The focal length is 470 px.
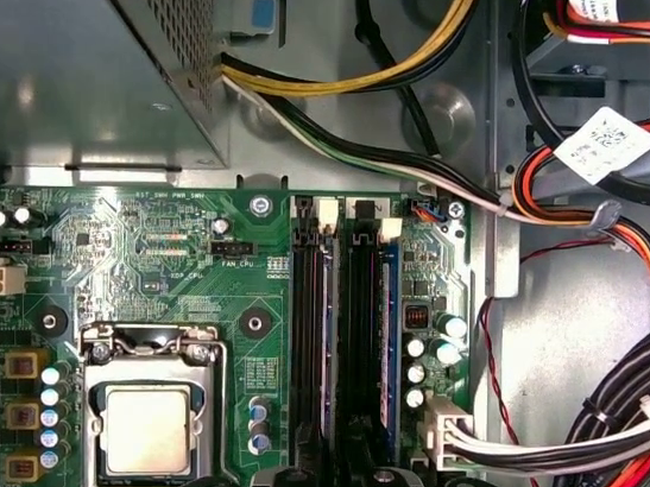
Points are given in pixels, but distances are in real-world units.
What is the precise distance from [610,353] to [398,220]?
4.71 inches

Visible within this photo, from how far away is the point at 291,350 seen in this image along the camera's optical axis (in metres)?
0.165

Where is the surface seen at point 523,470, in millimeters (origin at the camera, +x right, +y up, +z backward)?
(58, -66, -136)

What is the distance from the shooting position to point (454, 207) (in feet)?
0.584

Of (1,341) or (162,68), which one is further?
(1,341)

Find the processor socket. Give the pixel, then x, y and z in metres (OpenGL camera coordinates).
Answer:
(149, 431), at (-0.063, -0.067, -0.162)

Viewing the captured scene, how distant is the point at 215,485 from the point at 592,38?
0.146 m

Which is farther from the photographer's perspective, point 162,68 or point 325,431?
point 325,431

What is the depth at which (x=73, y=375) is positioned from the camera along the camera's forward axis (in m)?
0.164

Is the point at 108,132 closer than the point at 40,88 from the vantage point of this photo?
No

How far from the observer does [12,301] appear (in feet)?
0.542

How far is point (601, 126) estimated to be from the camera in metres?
0.105

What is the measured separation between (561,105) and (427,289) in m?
0.091

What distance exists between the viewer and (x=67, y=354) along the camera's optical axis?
165 mm

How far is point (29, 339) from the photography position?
0.540ft

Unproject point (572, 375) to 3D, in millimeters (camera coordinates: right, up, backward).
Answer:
(104, -56, -199)

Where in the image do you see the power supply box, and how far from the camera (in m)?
(55, 62), 0.081 m

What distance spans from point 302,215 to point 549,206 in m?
0.085

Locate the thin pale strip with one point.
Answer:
[329,324]

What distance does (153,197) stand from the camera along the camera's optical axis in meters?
0.171
